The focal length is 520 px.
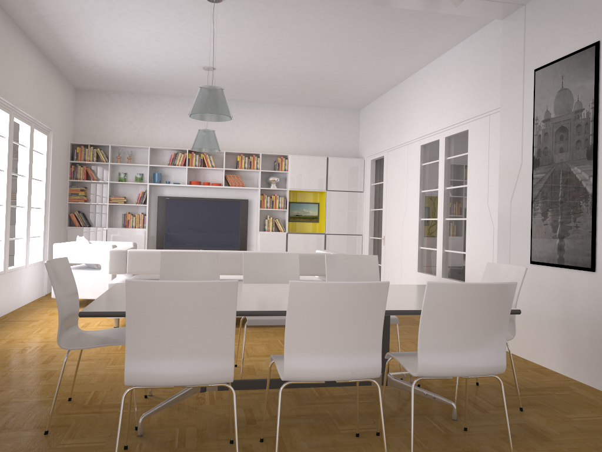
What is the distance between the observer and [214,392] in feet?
11.8

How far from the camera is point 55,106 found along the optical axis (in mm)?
8100

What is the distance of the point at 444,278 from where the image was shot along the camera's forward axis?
22.2 feet

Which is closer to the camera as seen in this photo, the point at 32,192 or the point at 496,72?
the point at 496,72

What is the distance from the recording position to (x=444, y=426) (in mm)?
3099

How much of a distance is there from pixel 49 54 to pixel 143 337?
21.7ft

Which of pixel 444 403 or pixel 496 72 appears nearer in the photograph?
pixel 444 403

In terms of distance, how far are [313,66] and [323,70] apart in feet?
0.82

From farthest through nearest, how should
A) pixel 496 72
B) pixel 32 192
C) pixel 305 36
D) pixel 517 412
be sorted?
pixel 32 192, pixel 305 36, pixel 496 72, pixel 517 412

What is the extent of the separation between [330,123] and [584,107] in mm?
6522

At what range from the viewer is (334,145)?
10379mm

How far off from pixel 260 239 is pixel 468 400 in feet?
21.1

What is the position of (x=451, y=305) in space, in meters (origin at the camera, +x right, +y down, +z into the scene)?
(0.72, 0.43, 2.49)

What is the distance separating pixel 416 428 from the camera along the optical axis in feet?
10.1

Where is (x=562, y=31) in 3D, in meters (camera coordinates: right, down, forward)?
(2.23, -1.56, 4.44)

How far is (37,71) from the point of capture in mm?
7166

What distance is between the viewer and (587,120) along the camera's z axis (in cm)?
410

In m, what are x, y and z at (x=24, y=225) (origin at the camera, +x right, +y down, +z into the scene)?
(-3.66, 0.13, 6.91)

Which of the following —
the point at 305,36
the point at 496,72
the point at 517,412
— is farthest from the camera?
the point at 305,36

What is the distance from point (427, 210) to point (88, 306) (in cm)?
555

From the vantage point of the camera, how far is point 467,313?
2518 millimetres

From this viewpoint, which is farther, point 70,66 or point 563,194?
point 70,66

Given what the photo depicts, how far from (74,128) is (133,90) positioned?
4.08ft
